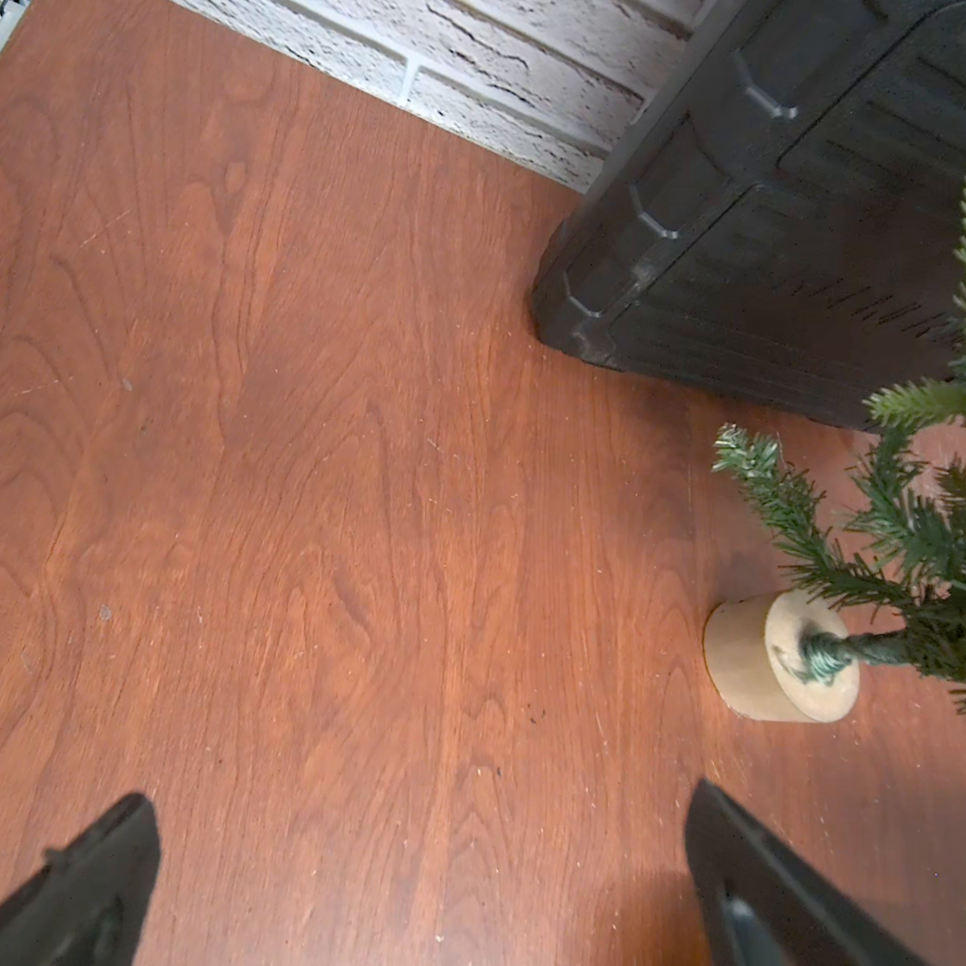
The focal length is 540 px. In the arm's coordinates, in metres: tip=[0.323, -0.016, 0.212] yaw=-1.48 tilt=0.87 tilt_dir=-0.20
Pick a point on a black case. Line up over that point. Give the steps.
Black case: at (751, 266)
Spot straight below the gripper: (300, 745)
Error right in the picture ≈ 0.209 m
Error up in the picture ≈ 0.226 m
Picture right, in the arm's axes = (cos(yaw), sin(yaw)) = (cos(-1.48), sin(-1.48)) = (0.091, -0.996)
Picture up, in the arm's axes = (-sin(yaw), cos(yaw)) = (0.996, 0.091)
Move = error right · picture right + error up · picture up = 0.209 · (0.091, -0.996) + 0.226 · (0.996, 0.091) = (0.244, -0.188) m
Goal = tip + move = (0.323, -0.016) + (0.244, -0.188) = (0.567, -0.204) m
Length of the move = √(0.244² + (-0.188)²) = 0.308 m
Lined up before moving (within 0.02 m)? 0.308 ≥ 0.02, so no
